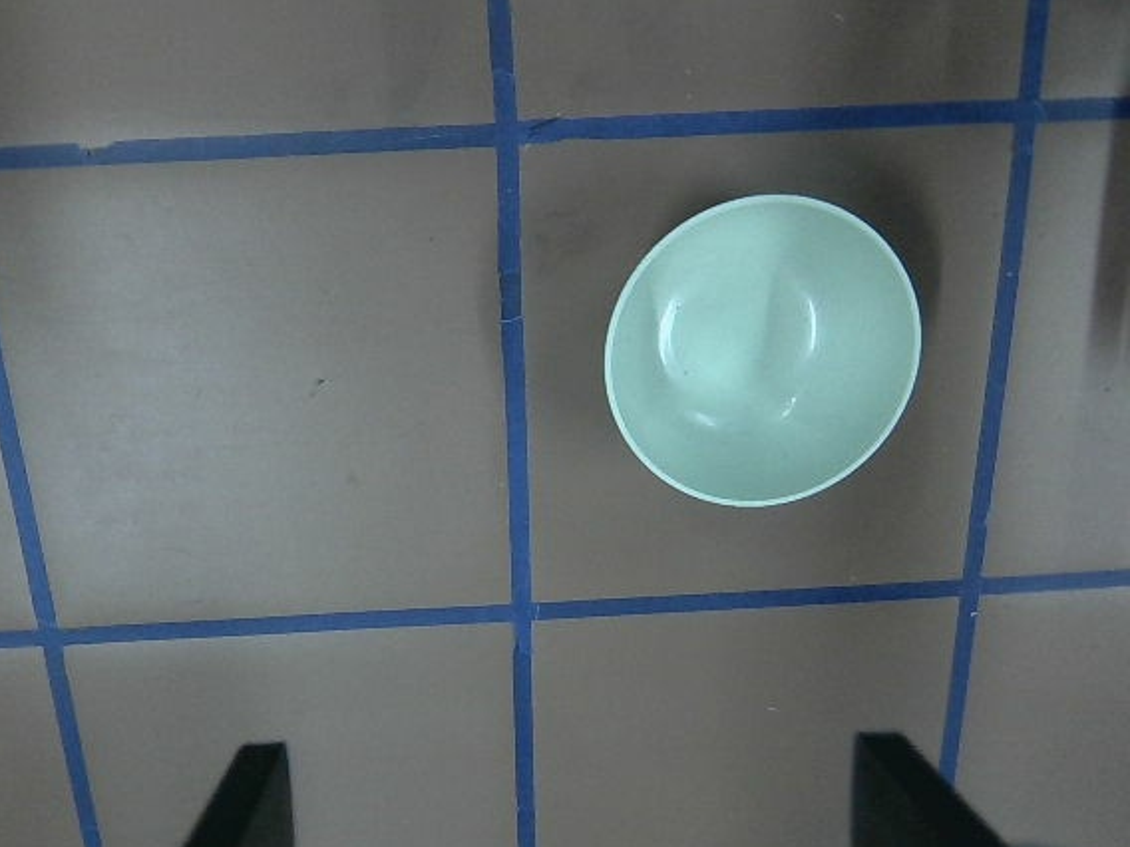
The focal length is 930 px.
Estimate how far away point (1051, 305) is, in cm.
44.4
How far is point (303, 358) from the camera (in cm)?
44.1
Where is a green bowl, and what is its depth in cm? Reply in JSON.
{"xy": [764, 344], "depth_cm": 43.7}
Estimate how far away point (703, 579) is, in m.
0.482
